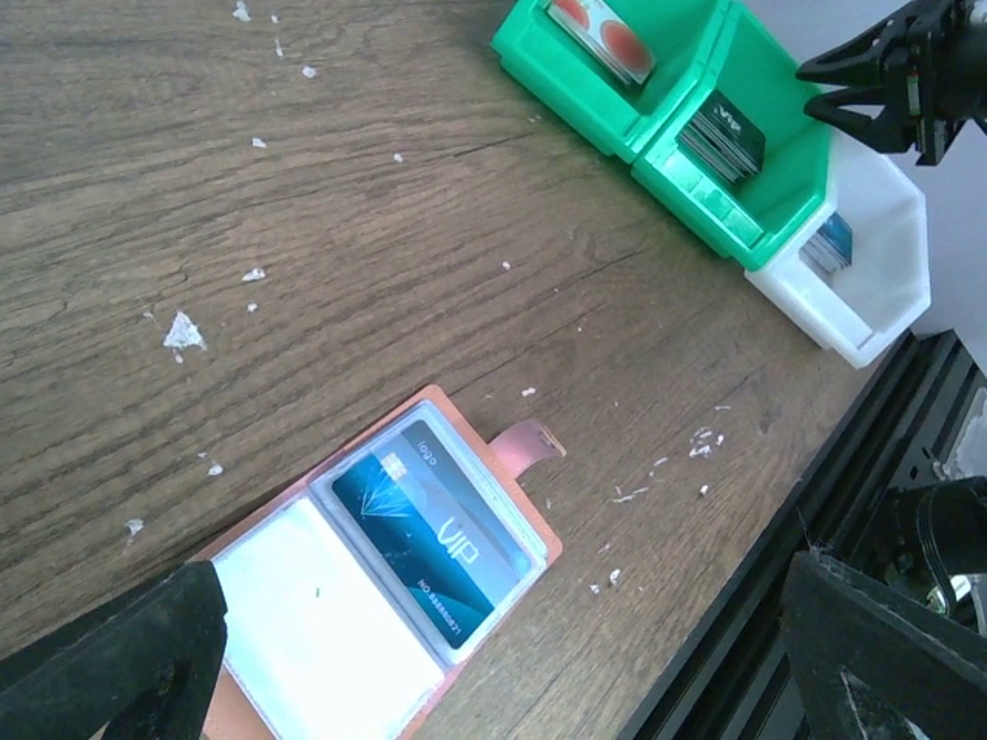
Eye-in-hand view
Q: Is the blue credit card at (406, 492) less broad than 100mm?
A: yes
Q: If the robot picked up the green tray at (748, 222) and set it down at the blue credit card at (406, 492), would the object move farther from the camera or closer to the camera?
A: closer
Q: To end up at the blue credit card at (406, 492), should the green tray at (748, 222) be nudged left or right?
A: left
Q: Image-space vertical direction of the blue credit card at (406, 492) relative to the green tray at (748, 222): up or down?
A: down
